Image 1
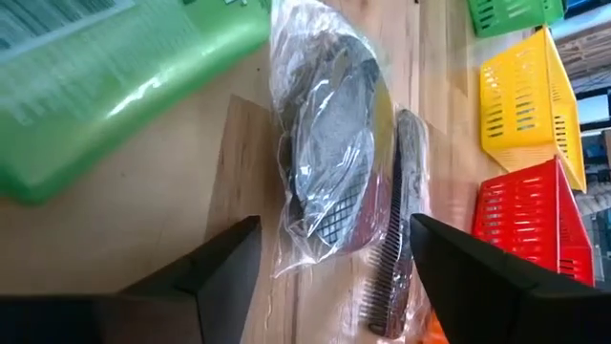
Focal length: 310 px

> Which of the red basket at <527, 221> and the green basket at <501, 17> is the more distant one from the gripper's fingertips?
The green basket.
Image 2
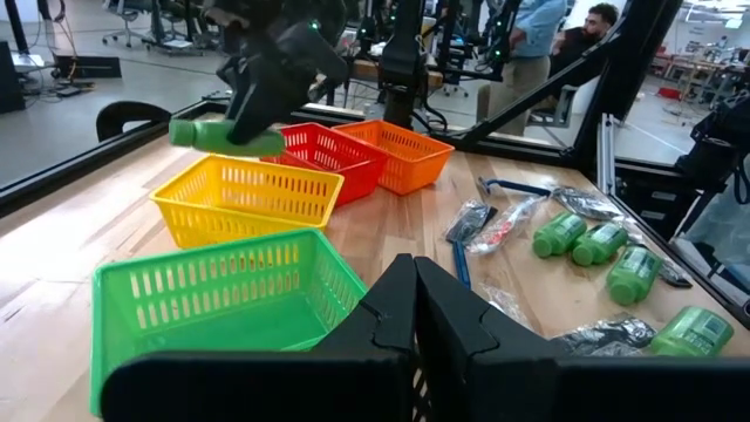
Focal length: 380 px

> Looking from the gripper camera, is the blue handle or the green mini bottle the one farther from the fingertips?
The green mini bottle.
